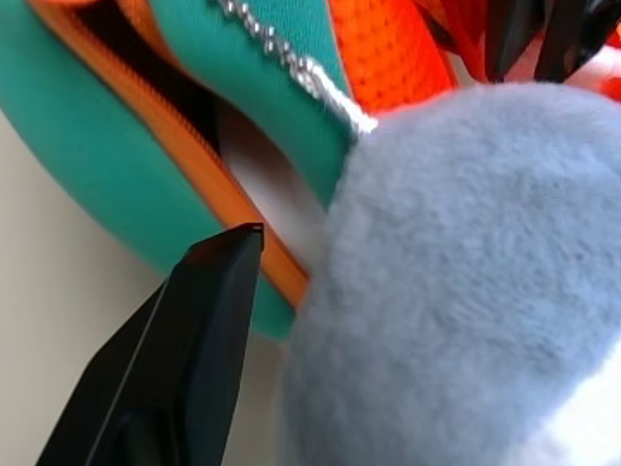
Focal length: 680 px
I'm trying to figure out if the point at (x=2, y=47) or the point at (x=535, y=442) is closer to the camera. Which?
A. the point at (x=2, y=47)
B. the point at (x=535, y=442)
B. the point at (x=535, y=442)
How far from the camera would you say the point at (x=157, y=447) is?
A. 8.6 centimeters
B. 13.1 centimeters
A. 8.6 centimeters
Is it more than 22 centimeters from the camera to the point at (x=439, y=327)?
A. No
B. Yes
A. No
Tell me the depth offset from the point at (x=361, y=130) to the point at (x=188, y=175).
2.7 centimeters
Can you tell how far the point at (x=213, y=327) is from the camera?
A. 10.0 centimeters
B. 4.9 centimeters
A. 10.0 centimeters
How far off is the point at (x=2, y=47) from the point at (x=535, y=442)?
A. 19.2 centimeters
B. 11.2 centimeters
B. 11.2 centimeters
